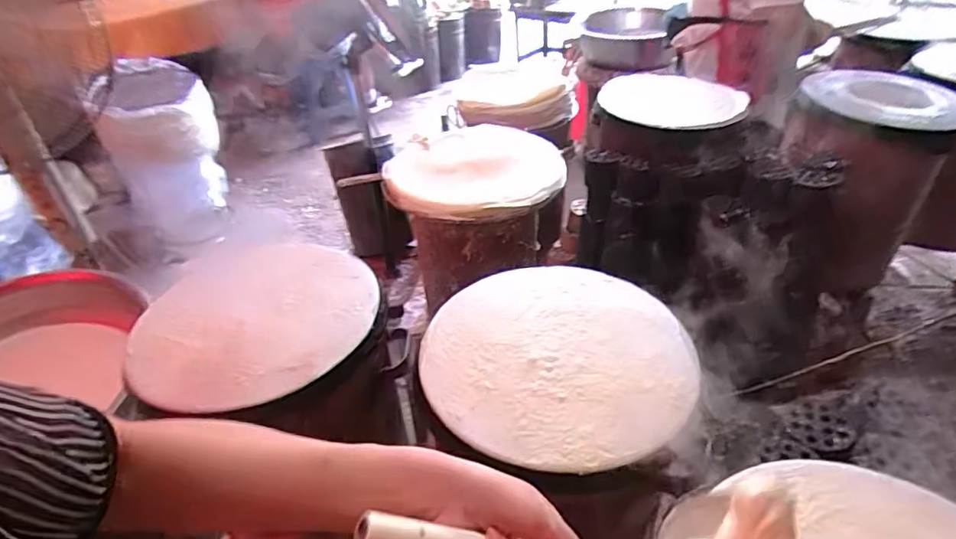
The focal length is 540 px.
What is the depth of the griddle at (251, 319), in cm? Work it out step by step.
Edge pixels: (127, 342), (376, 317)
True size ≈ 40.1 cm
Size in the image = sqrt((376 - 127)^2 + (342 - 317)^2) = 250 px
Distance = focal length * true size / size in the image = 540 * 40.1 / 250 = 86.6 cm
